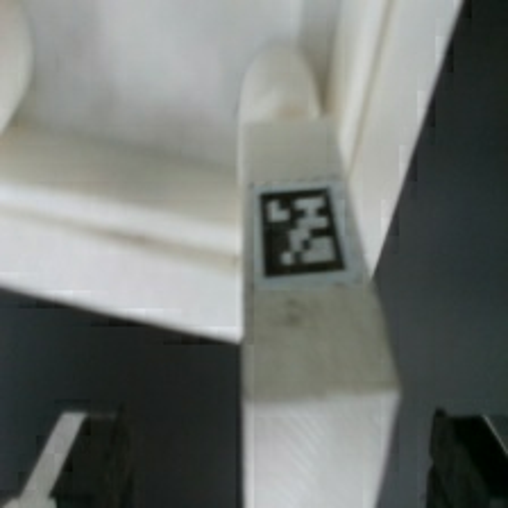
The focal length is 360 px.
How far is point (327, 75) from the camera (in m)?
0.152
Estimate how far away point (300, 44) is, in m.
0.147
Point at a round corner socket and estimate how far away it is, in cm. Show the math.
Pixel: (280, 82)
Edge pixels: (243, 85), (313, 81)
Size in pixels = sqrt((313 - 243)^2 + (85 - 81)^2) = 70 px
Physical size ≈ 2.8 cm
Distance = focal length * physical size / size in pixels = 360 * 2.8 / 70 = 14.4 cm
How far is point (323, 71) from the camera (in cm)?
15.2
